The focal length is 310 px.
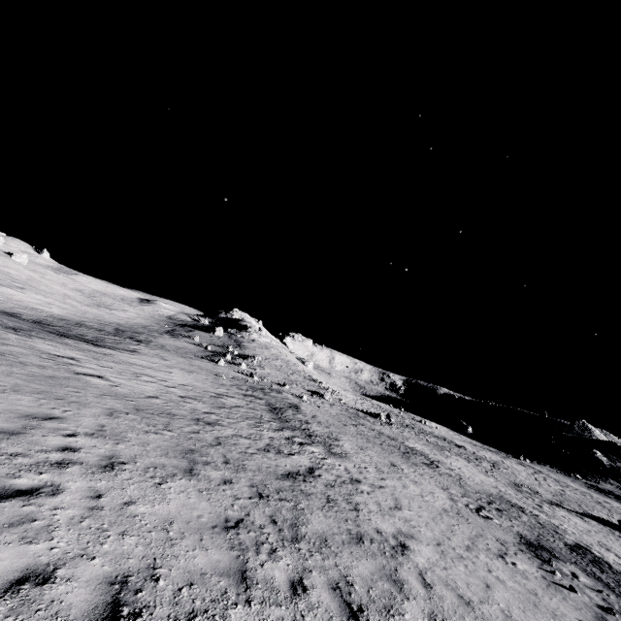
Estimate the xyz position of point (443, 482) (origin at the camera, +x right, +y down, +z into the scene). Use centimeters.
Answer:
(978, 1263, 2277)

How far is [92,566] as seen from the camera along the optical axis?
4246mm

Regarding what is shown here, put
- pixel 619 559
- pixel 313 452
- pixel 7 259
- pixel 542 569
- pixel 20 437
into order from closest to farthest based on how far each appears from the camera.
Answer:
pixel 20 437, pixel 542 569, pixel 313 452, pixel 619 559, pixel 7 259

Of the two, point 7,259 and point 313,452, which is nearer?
point 313,452

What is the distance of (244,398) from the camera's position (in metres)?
27.8

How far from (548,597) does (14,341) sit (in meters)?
24.5

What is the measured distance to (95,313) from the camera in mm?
66000

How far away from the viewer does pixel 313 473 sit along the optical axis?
13625 mm

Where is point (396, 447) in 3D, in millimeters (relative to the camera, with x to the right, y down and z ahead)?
(8790, 14053, 31781)

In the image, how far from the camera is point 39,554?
408 centimetres

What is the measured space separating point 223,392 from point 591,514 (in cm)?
4327

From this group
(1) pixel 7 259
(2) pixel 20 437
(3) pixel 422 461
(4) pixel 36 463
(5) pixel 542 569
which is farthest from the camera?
(1) pixel 7 259

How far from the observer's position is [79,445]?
297 inches

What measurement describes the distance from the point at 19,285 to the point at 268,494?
2703 inches

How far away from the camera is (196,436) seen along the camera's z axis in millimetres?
12305

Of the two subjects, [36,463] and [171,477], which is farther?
[171,477]

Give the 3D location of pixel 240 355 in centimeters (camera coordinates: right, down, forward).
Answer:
(-1702, 1092, 7512)

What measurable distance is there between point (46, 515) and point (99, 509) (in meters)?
0.85

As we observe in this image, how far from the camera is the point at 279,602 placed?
512cm

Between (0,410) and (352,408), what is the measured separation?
55558 mm

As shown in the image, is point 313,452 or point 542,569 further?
point 313,452

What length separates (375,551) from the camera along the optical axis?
8.54 metres

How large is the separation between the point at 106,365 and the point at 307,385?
1988 inches
